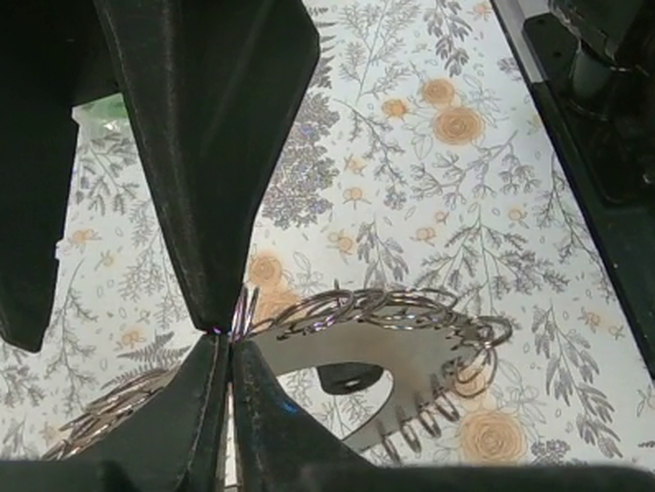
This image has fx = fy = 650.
### Measured from the camera, is the point at (303, 433) farther than the point at (331, 262)?
no

### Please give distance of the point at (387, 232) from the point at (642, 162). Round it.
8 inches

### Guess how far the point at (642, 162) is from the lens. Round it.
20 inches

### At what distance from the camera does the point at (275, 186) appear? Round it.
22 inches

### Length of the straight line joining the point at (331, 262) and the point at (275, 186)? Round it.
4 inches

### Not the pixel distance, the real one: how far is the point at (596, 384) from the point at (303, 433)? Round it.
16 inches

### closer one? the point at (175, 111) / the point at (387, 232)
the point at (175, 111)

